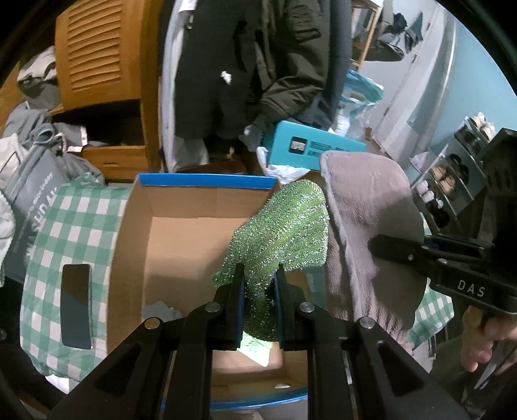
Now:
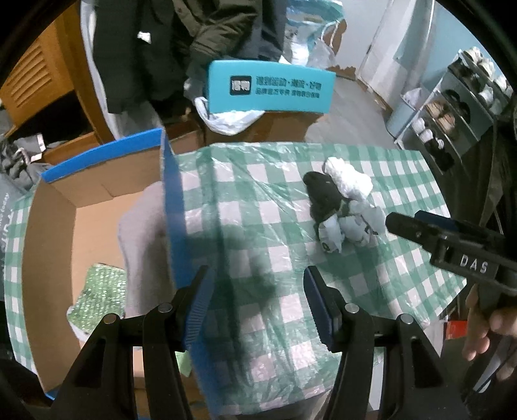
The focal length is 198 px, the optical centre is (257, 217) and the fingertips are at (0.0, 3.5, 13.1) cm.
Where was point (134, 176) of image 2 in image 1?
[228, 205]
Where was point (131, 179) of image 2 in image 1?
[225, 206]
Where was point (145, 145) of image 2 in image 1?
[258, 185]
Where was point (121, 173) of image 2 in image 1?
[222, 200]
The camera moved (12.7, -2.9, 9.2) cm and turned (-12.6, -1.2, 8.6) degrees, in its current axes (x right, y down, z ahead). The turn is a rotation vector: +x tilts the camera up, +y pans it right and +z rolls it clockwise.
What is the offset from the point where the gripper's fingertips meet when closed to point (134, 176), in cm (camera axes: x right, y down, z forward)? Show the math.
In image 1: (228, 205)
Lens distortion: too large to triangulate
Depth ≈ 24.0 cm
Right of the camera ≈ -17.6 cm
Down from the camera ≈ -5.9 cm
Offset = (right, down, depth) − fingertips = (-17.6, -5.9, 24.0) − (0.0, 3.5, 13.1) = (-17.6, -9.4, 10.9) cm
Between the fingers? no
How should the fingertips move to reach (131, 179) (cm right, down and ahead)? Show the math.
In image 1: (225, 206)
Lens distortion: too large to triangulate
Depth ≈ 24.2 cm
Right of the camera ≈ -18.2 cm
Down from the camera ≈ -5.6 cm
Offset = (right, down, depth) − fingertips = (-18.2, -5.6, 24.2) − (0.0, 3.5, 13.1) = (-18.2, -9.1, 11.1) cm
Between the fingers? no
